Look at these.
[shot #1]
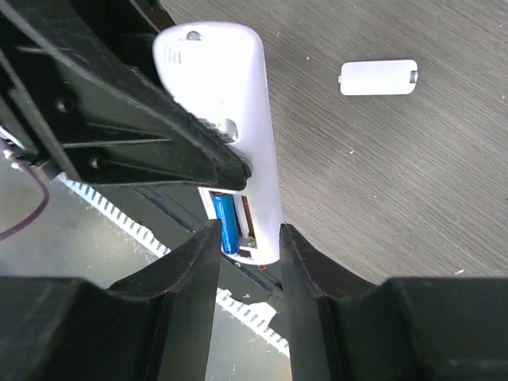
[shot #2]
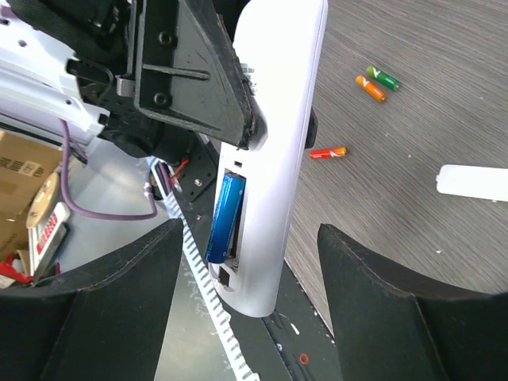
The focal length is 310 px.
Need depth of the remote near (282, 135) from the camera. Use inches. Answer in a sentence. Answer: The camera is separated from the remote near (282, 135) by 4.7 inches.
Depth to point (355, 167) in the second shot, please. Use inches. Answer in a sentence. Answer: The camera is separated from point (355, 167) in the second shot by 13.2 inches.
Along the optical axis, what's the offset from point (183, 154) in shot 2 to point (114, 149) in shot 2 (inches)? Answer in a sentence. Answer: How much farther point (114, 149) in shot 2 is than point (183, 154) in shot 2 from the camera: 6.9 inches.
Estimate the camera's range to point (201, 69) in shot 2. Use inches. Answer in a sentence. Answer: The camera sees point (201, 69) in shot 2 at a depth of 5.3 inches.
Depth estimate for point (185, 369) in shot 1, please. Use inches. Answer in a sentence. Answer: The distance between the lens and point (185, 369) in shot 1 is 3.2 inches.
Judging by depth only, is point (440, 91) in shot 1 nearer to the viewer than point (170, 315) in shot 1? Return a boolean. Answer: false
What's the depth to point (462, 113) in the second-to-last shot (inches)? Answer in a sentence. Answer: Relative to the camera, point (462, 113) in the second-to-last shot sits at a depth of 10.1 inches.
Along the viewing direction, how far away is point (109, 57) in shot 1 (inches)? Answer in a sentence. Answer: Point (109, 57) in shot 1 lies at roughly 4.5 inches from the camera.
